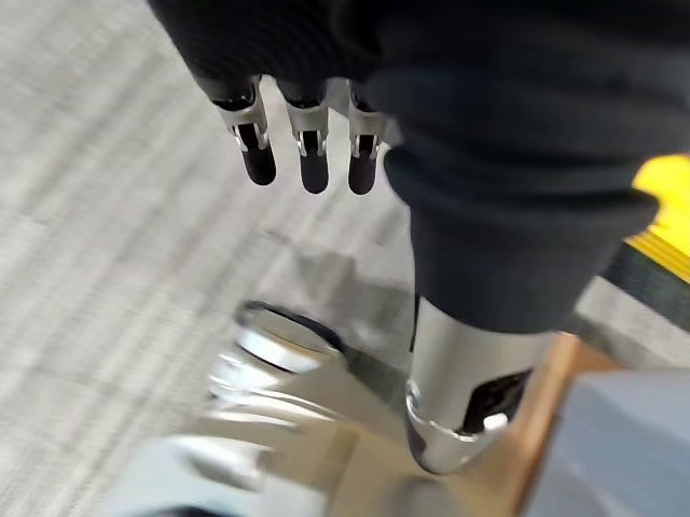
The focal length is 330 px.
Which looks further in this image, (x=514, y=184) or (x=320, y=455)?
(x=320, y=455)

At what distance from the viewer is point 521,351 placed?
0.283ft

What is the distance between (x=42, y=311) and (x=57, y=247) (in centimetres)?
9.5

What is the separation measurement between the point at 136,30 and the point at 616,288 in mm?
968

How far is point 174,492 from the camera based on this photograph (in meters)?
0.179

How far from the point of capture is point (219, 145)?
545 mm

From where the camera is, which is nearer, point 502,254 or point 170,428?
point 502,254

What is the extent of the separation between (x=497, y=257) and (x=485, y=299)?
12 mm

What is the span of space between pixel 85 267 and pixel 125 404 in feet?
0.673

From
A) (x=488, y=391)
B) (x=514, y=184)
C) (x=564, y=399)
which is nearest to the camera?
(x=514, y=184)

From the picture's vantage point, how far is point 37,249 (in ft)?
1.552

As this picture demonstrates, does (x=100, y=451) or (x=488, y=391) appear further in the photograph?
(x=100, y=451)

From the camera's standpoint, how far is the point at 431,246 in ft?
0.253

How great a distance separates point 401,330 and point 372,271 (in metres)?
0.102

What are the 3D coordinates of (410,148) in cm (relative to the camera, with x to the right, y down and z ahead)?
(1.2, -2.5, 6.9)

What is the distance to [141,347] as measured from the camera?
1.506 feet

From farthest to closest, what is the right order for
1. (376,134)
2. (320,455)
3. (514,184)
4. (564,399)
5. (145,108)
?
(145,108) > (564,399) > (320,455) > (376,134) > (514,184)

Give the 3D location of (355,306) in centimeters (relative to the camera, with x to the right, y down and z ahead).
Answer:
(0.2, 6.0, 50.7)

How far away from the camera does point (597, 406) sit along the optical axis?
0.368 m

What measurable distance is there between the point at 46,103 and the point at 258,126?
63.5 cm

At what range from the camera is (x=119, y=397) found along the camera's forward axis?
0.441 meters

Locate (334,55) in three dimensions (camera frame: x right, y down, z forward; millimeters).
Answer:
(-4, -44, 67)

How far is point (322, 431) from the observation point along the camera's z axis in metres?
0.208
